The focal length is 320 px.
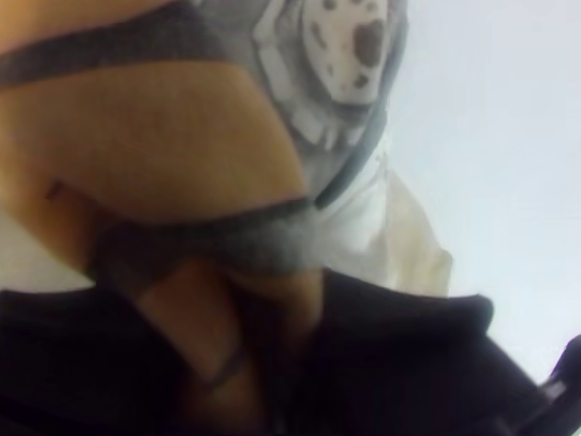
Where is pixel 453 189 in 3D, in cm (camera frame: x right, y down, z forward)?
(22.6, -3.1, 39.1)

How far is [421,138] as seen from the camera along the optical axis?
1.279ft

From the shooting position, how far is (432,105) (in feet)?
1.21

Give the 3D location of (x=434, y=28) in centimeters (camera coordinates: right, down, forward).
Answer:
(20.1, -23.6, 32.9)

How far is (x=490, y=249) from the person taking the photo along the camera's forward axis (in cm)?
38.7

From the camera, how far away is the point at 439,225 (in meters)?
0.41

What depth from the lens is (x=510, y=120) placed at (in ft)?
1.06

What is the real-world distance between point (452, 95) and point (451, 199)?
0.14m

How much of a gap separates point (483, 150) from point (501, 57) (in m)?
0.13

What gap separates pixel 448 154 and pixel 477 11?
0.20 meters

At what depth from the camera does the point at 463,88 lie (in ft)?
1.12

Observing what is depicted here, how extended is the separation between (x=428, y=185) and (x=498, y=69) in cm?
18.9

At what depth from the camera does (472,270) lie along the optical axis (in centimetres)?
40.9

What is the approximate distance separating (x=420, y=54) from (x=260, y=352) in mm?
417

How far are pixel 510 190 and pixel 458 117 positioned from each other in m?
0.12

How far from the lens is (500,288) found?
39.3 cm

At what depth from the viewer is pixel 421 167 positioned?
40.3cm

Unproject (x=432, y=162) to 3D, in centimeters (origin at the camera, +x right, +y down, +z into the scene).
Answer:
(19.5, -6.8, 39.3)
